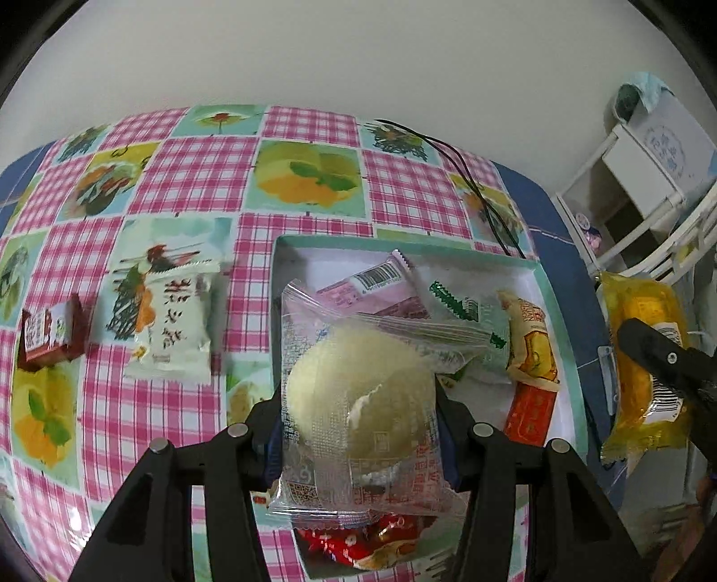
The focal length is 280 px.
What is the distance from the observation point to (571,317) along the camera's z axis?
299 millimetres

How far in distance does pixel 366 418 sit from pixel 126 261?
8.92 inches

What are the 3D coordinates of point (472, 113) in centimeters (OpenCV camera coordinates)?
(18.7, -31.6, 33.5)

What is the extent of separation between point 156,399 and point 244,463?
0.418 ft

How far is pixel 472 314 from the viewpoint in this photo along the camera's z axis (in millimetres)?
205

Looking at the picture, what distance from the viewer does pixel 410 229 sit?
262 mm

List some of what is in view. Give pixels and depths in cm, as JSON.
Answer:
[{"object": "white packet", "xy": [172, 323], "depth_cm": 14.8}, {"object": "tray", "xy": [544, 286], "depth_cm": 26.5}]

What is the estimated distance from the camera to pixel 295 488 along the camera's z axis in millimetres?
79

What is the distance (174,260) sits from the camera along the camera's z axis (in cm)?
18.4

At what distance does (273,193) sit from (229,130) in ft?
0.428

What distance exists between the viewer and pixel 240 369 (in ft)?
0.551

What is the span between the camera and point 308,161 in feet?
0.850

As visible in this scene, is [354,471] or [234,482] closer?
[234,482]

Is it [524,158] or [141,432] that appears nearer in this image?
[141,432]

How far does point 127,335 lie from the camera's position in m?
0.149

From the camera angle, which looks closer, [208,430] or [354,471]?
[354,471]

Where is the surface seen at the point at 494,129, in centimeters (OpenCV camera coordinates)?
(24.0, -31.1, 36.2)

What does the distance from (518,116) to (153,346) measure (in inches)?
22.82
